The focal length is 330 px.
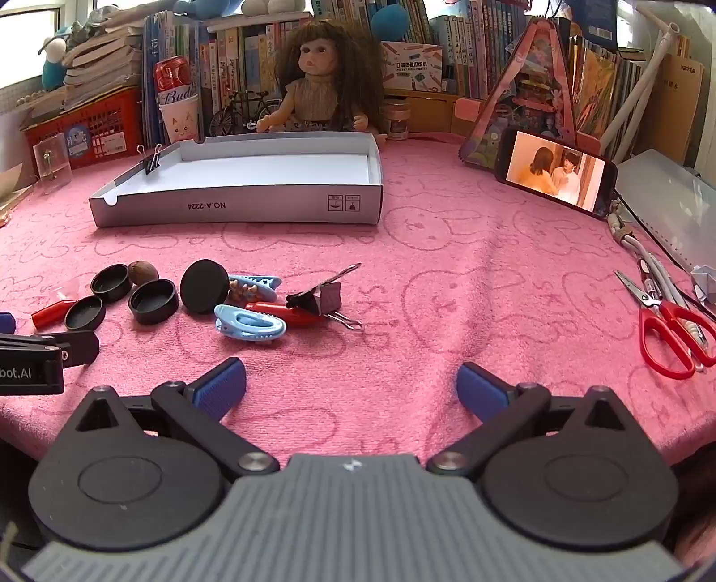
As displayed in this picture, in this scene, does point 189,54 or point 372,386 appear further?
point 189,54

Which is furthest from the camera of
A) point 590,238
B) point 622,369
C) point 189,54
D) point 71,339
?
point 189,54

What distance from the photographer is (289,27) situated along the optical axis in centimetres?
48.8

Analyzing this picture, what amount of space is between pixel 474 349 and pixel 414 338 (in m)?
0.03

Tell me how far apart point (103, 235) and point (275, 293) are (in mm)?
228

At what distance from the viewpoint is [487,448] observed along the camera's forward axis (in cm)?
5.9

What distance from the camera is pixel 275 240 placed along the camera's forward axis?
26.0 cm

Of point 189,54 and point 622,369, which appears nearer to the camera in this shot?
point 622,369

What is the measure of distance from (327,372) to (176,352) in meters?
0.09

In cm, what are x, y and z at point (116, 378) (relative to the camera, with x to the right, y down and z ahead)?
(-13.0, 5.1, 14.3)

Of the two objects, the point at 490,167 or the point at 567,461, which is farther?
the point at 490,167

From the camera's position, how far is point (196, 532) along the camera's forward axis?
0.04m

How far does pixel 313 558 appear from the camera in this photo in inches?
1.34

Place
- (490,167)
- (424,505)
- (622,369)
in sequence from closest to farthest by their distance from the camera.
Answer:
(424,505)
(622,369)
(490,167)

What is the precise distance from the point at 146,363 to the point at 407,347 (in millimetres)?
144

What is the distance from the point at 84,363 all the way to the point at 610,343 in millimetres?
328

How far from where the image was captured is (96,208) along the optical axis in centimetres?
26.2

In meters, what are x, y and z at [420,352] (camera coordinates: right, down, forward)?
(0.035, 0.035, 0.172)

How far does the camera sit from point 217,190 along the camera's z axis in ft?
0.85

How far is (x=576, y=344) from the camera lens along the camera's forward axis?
17.4cm

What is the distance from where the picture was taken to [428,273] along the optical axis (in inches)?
9.06

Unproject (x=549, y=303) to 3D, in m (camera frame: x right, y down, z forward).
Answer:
(0.137, 0.013, 0.206)

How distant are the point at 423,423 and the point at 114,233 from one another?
0.32 metres
